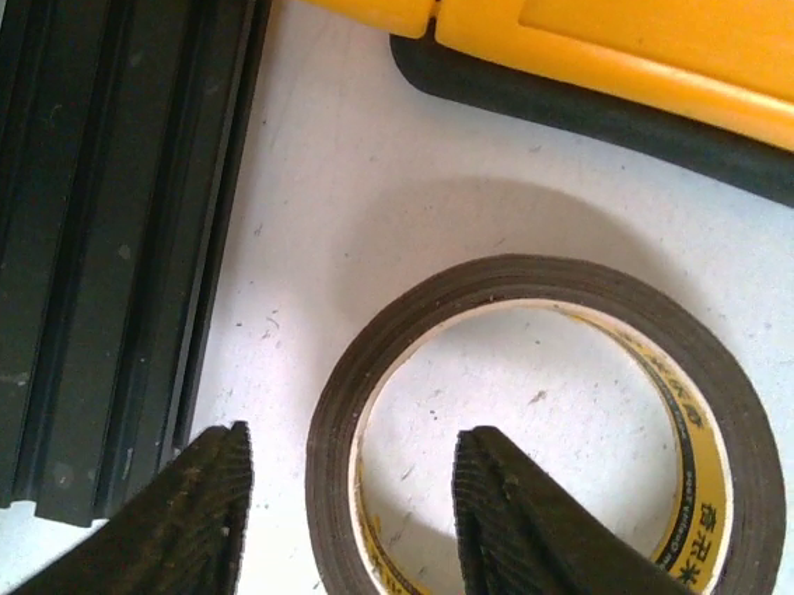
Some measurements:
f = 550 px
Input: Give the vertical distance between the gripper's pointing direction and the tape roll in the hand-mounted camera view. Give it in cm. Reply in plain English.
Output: 2.9cm down.
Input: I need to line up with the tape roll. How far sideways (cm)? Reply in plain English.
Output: It comes to 7.5cm right.
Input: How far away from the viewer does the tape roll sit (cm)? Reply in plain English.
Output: About 11.1cm.
